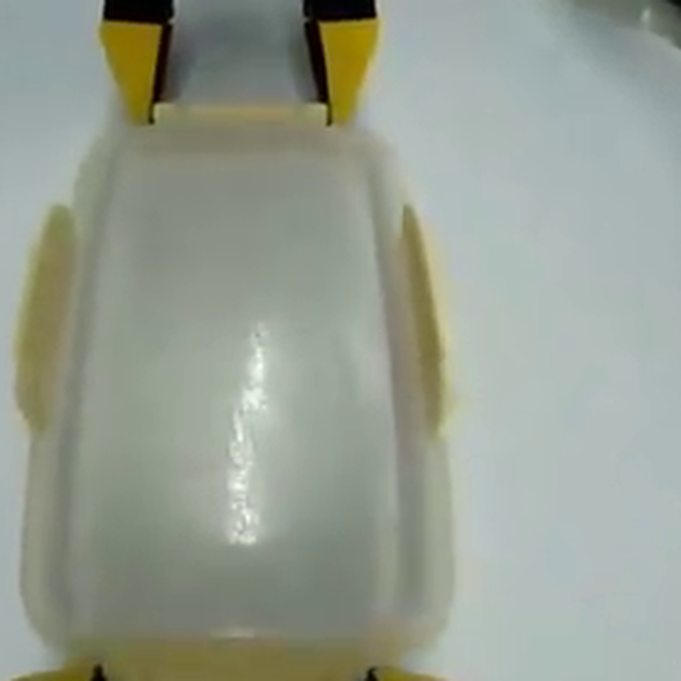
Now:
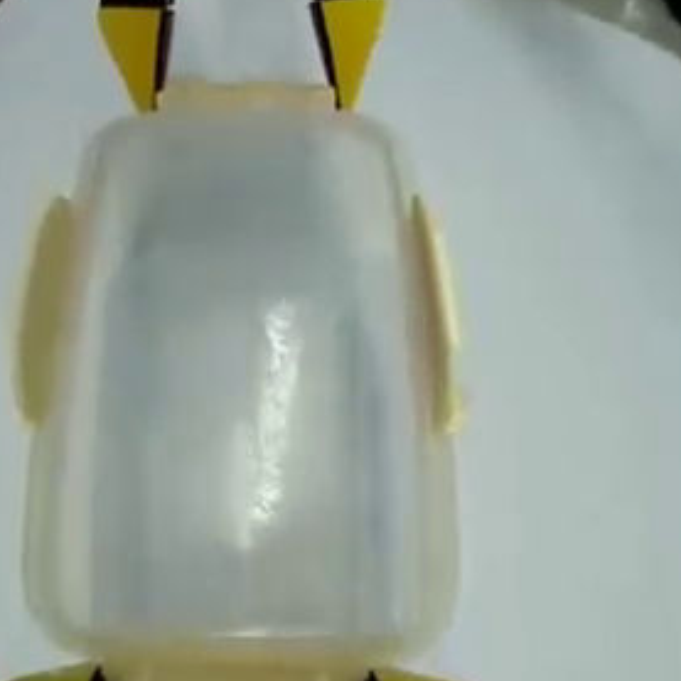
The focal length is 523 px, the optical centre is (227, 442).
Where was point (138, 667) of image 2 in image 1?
moved
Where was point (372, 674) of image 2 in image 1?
on the gripper
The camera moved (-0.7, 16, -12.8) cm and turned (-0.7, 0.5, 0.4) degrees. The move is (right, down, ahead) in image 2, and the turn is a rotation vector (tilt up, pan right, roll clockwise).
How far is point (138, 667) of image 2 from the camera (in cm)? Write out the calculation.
In image 1: it moved, so can't triangulate
Estimated depth ≈ 11.2 cm
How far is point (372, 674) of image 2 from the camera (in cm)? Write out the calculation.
In image 1: it moves with the camera, so can't triangulate
Estimated depth ≈ 10.5 cm
